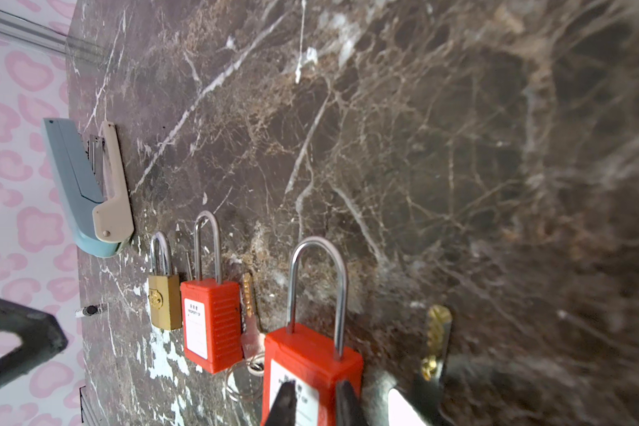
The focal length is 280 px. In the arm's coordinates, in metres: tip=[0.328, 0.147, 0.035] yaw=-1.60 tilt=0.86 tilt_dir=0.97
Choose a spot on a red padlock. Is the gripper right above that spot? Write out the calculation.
Red padlock: pixel (305, 352)
Where the gripper would land: (344, 375)
Error right in the image ≈ -0.011 m
Error up in the image ≈ 0.009 m
Image right, in the arm's axes = (cos(yaw), sin(yaw)) = (cos(-1.60), sin(-1.60)) = (-0.029, -1.000)
Image up, in the arm's axes = (-sin(yaw), cos(yaw)) = (1.000, -0.029)
Move = error right · image right + error up · image up = -0.011 · (-0.029, -1.000) + 0.009 · (1.000, -0.029) = (0.009, 0.011) m
Goal = tip + move = (0.328, 0.147) + (0.009, 0.011) = (0.337, 0.158) m
Distance to move = √(0.009² + 0.011²) = 0.014 m
Lined up (within 0.02 m)? 0.014 < 0.02, so yes
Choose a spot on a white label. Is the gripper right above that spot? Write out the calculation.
White label: pixel (307, 423)
Where the gripper would land: (344, 375)
Error right in the image ≈ -0.008 m
Error up in the image ≈ -0.015 m
Image right, in the arm's axes = (cos(yaw), sin(yaw)) = (cos(-1.60), sin(-1.60)) = (-0.029, -1.000)
Image up, in the arm's axes = (-sin(yaw), cos(yaw)) = (1.000, -0.029)
Move = error right · image right + error up · image up = -0.008 · (-0.029, -1.000) + (-0.015) · (1.000, -0.029) = (-0.015, 0.008) m
Goal = tip + move = (0.328, 0.147) + (-0.015, 0.008) = (0.313, 0.155) m
Distance to move = √((-0.015)² + 0.008²) = 0.017 m
Lined up (within 0.02 m)? 0.017 < 0.02, so yes
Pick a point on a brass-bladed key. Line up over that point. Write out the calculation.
Brass-bladed key: pixel (437, 333)
Where the gripper would land: (344, 375)
Error right in the image ≈ 0.031 m
Error up in the image ≈ 0.022 m
Image right, in the arm's axes = (cos(yaw), sin(yaw)) = (cos(-1.60), sin(-1.60)) = (-0.029, -1.000)
Image up, in the arm's axes = (-sin(yaw), cos(yaw)) = (1.000, -0.029)
Move = error right · image right + error up · image up = 0.031 · (-0.029, -1.000) + 0.022 · (1.000, -0.029) = (0.021, -0.032) m
Goal = tip + move = (0.328, 0.147) + (0.021, -0.032) = (0.349, 0.115) m
Distance to move = √(0.021² + (-0.032)²) = 0.038 m
Lined up to begin with (within 0.02 m)? 0.038 ≥ 0.02, so no
